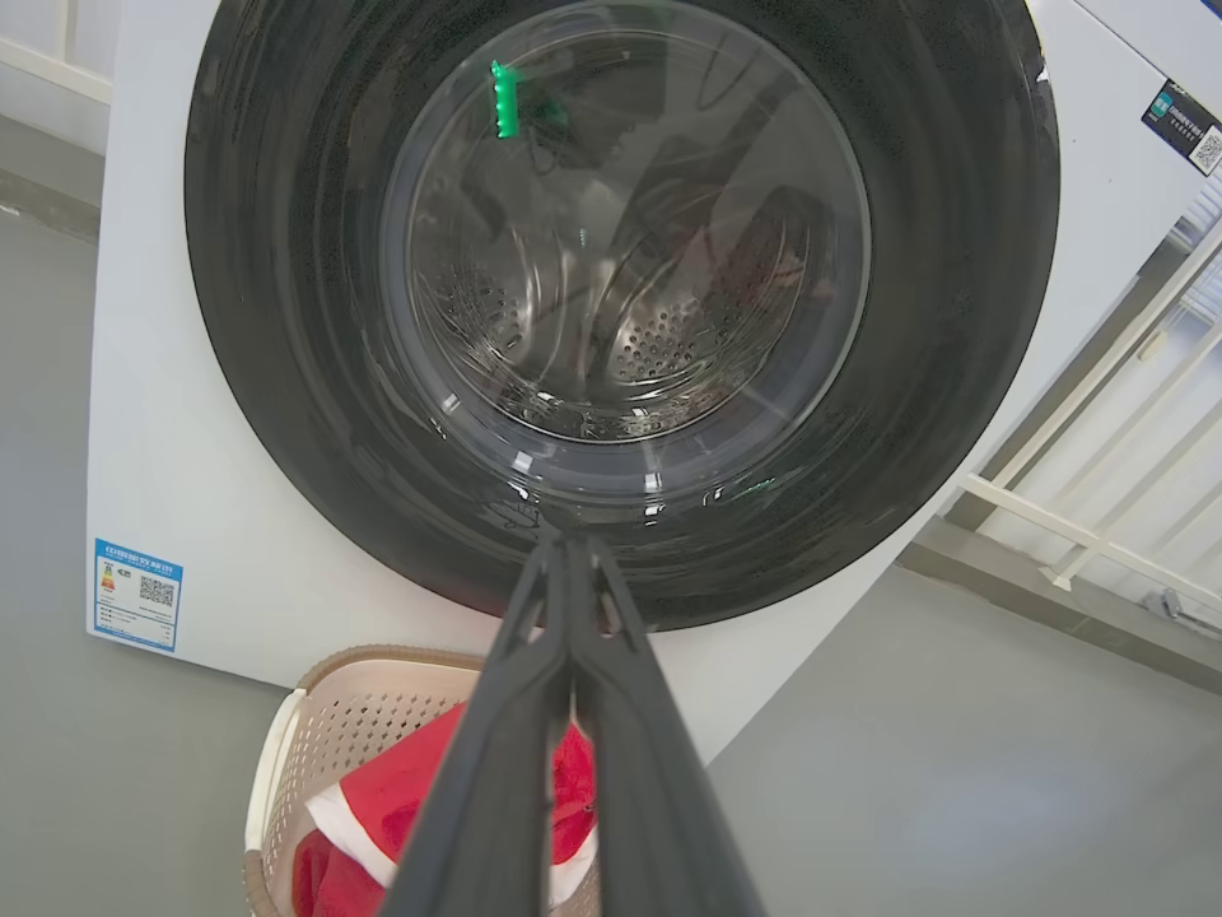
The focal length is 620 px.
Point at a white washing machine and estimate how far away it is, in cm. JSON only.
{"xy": [643, 271], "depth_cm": 38.7}
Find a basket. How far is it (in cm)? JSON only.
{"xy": [377, 689], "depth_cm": 47.4}
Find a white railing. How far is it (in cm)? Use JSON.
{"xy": [1214, 590], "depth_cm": 141.2}
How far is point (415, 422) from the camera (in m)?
0.394
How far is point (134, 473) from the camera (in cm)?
42.1
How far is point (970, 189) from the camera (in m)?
0.312
